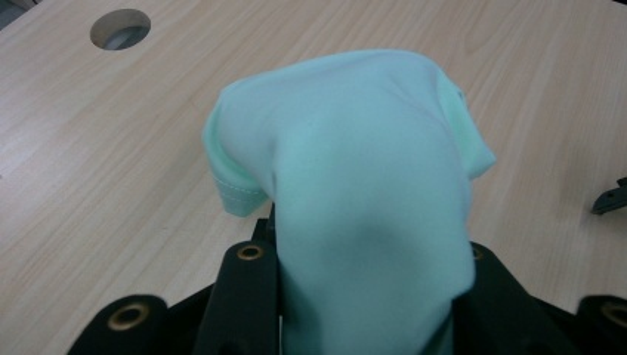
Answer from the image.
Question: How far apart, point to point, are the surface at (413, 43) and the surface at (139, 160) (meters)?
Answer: roughly 0.220 m

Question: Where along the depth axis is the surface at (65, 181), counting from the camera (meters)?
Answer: About 0.206 m from the camera.

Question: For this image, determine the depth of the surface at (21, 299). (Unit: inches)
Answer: About 7.0 in.

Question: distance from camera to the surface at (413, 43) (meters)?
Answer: 0.252 m.

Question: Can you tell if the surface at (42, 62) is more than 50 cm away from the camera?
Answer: nope

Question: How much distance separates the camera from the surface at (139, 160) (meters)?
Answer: About 0.212 m.

